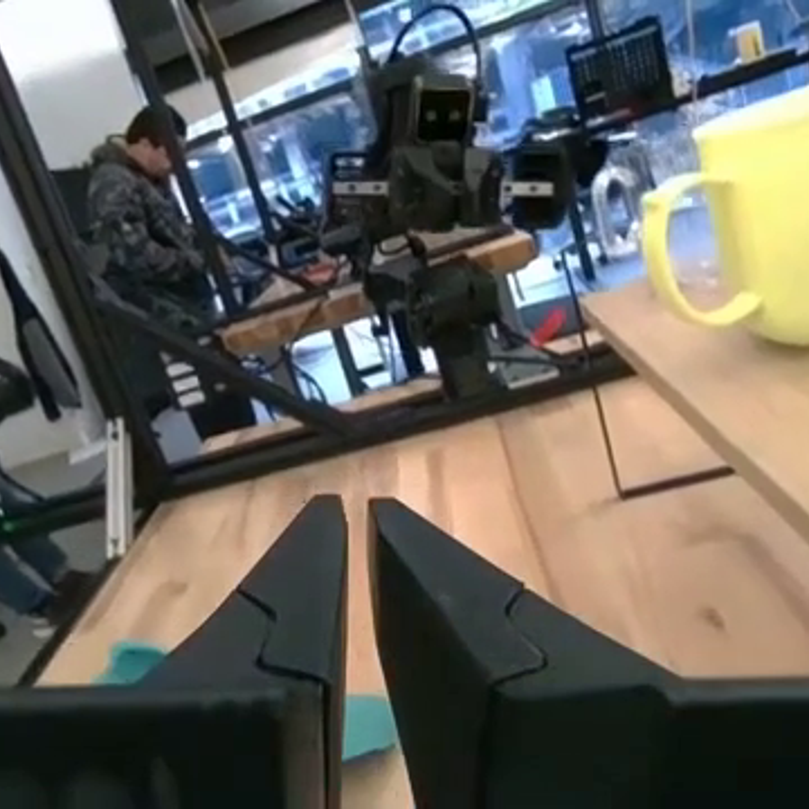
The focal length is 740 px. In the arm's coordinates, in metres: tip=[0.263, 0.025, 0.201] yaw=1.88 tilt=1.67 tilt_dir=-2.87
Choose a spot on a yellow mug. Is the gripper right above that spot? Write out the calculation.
Yellow mug: pixel (807, 257)
Where the gripper would land: below the picture
Gap right in the picture ≈ 0.172 m
Gap up in the picture ≈ 0.163 m
Picture right, in the arm's axes = (cos(yaw), sin(yaw)) = (cos(1.88), sin(1.88)) = (-0.304, 0.953)
Picture up, in the arm's axes = (-sin(yaw), cos(yaw)) = (-0.953, -0.304)
Move = gap right × picture right + gap up × picture up = 0.172 × (-0.304, 0.953) + 0.163 × (-0.953, -0.304) = (-0.208, 0.114) m
Goal = tip + move = (0.263, 0.025) + (-0.208, 0.114) = (0.055, 0.139) m
Distance to move = √((-0.208)² + 0.114²) = 0.237 m
Lined up (within 0.02 m)? 0.237 ≥ 0.02, so no
